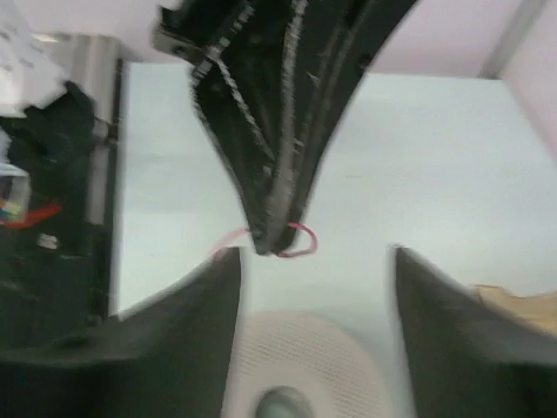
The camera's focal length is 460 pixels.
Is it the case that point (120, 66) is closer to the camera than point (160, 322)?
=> nope
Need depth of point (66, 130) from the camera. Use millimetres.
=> 483 millimetres
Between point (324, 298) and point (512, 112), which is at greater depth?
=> point (512, 112)
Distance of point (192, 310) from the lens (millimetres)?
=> 95 millimetres
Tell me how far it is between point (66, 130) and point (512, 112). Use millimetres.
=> 745 millimetres
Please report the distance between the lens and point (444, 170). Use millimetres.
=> 705 millimetres
